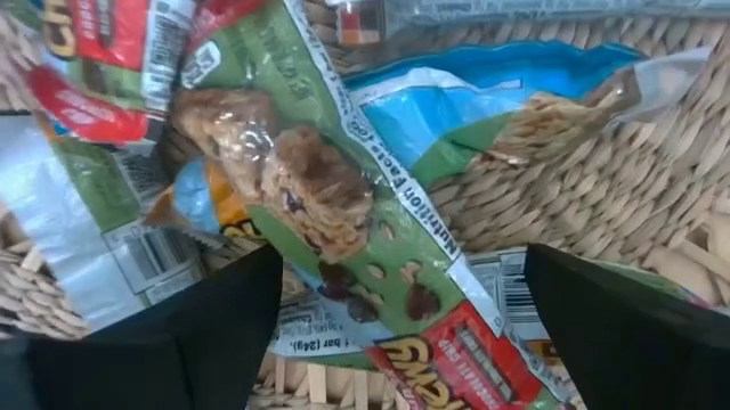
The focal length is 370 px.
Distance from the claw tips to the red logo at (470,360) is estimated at 3 cm.
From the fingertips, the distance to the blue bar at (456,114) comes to 5 cm.
